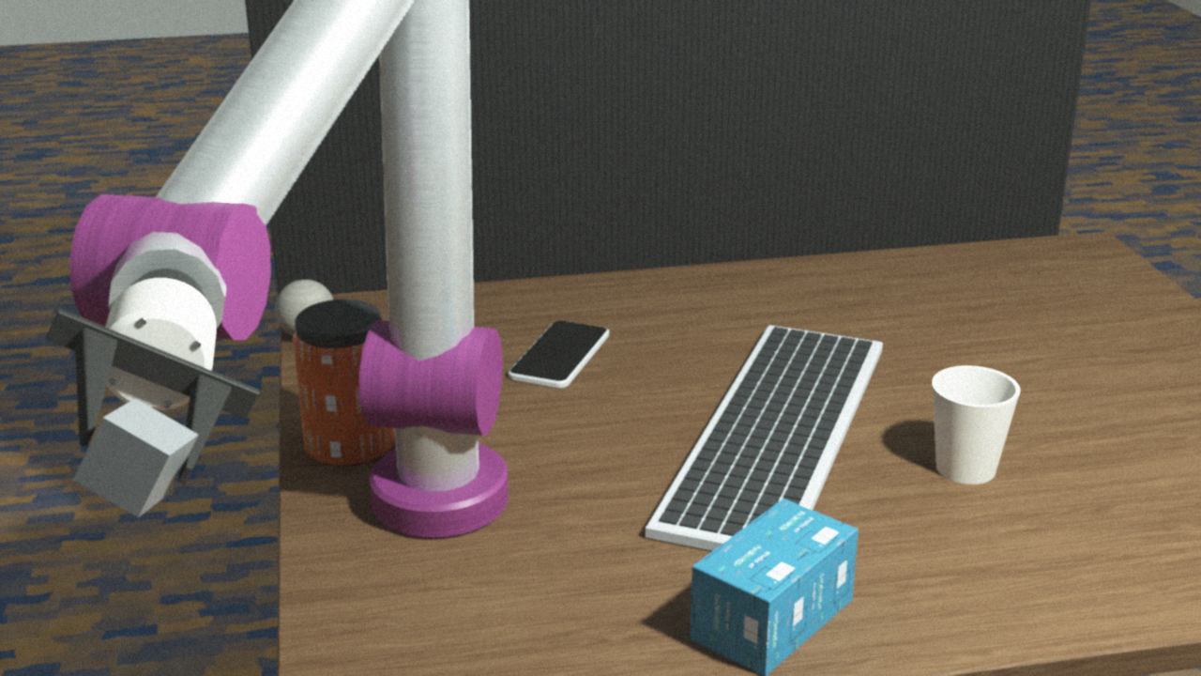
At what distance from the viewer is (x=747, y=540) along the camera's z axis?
3.941ft

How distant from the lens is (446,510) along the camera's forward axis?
1.317 m

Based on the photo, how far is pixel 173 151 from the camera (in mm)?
4507

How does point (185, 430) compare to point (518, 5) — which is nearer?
point (185, 430)

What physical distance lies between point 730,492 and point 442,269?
0.339 m

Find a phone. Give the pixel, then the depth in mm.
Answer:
(558, 354), 1638 mm

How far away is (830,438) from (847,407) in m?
0.069

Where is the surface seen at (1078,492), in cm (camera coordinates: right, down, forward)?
(44.7, 14.4, 139.6)

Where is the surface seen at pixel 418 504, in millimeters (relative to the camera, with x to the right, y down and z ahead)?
(-161, 147, 1319)

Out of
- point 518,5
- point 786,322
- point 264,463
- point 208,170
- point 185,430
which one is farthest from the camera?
point 264,463

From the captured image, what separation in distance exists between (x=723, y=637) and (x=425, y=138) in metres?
0.466

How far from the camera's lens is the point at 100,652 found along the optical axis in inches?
93.19

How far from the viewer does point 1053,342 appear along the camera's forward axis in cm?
167.6

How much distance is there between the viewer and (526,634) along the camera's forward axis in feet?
3.970

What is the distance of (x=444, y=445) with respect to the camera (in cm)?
131.8

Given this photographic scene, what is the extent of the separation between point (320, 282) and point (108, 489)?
1.209 m

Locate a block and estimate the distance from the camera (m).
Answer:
[135, 457], 0.752 m

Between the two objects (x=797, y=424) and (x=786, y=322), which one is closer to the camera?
(x=797, y=424)

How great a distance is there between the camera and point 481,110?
1891 mm
